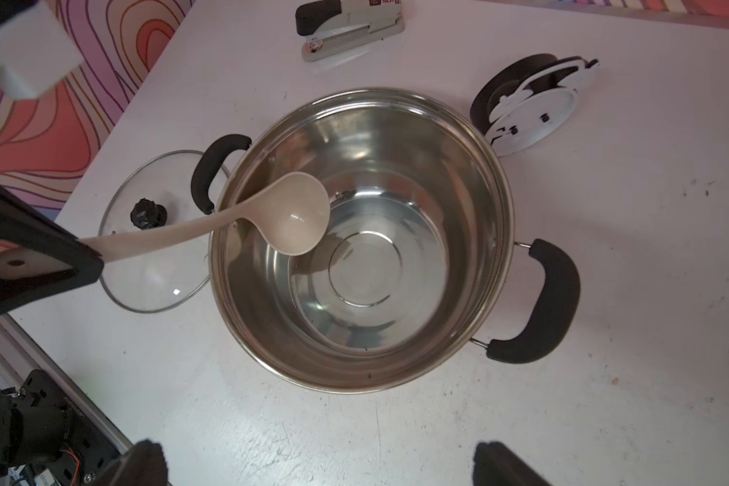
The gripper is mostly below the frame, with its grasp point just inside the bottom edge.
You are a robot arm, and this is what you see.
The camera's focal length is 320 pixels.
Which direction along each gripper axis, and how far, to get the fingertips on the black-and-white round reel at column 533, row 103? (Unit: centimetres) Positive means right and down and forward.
19.7, -8.9, 28.3

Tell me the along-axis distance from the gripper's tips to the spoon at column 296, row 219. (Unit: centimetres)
28.4

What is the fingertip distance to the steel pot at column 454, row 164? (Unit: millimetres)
278

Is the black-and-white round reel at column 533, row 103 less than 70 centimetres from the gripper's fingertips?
Yes.

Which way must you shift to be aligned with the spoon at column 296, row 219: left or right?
left

